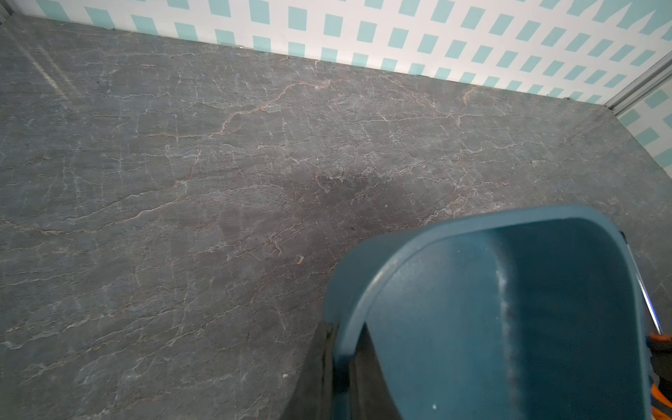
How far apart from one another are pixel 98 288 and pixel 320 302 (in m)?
0.185

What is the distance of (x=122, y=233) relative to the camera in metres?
0.218

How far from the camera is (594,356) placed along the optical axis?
13.7 centimetres

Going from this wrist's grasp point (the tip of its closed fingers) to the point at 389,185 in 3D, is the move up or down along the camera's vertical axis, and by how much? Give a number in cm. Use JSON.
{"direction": "up", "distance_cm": 7.4}

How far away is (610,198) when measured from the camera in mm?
390

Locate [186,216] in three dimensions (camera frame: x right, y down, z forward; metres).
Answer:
(-0.153, 0.012, 0.237)

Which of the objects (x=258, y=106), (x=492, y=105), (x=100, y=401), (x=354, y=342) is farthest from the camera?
(x=492, y=105)

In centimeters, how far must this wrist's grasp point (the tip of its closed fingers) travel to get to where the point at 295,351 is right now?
12.9

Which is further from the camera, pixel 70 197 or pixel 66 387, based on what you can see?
pixel 70 197

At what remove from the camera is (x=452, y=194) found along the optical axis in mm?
324

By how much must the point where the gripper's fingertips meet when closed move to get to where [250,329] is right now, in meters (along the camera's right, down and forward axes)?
(-0.076, 0.050, 0.106)

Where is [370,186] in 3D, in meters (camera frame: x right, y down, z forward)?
(0.041, -0.022, 0.302)

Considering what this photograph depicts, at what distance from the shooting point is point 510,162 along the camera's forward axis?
383 mm

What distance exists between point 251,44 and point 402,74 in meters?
0.279

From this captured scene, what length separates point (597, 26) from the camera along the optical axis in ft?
1.447

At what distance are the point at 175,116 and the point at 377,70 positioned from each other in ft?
1.099

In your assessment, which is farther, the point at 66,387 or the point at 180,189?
the point at 180,189

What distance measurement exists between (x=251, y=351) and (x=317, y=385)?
160mm

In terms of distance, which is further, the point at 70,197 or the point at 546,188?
the point at 546,188

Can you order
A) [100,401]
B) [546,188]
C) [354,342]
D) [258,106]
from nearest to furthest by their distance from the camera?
[354,342]
[100,401]
[258,106]
[546,188]

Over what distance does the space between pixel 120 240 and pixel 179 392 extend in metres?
0.136

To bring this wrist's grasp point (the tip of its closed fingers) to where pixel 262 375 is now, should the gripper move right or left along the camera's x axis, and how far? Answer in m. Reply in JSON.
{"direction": "left", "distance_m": 0.061}

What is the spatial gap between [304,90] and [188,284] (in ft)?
0.959

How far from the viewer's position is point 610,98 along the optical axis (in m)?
0.578

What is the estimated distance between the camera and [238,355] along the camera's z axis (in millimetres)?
191

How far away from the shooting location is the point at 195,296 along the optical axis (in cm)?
20.5

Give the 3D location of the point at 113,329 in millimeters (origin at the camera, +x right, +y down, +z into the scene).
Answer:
(-176, 92, 183)
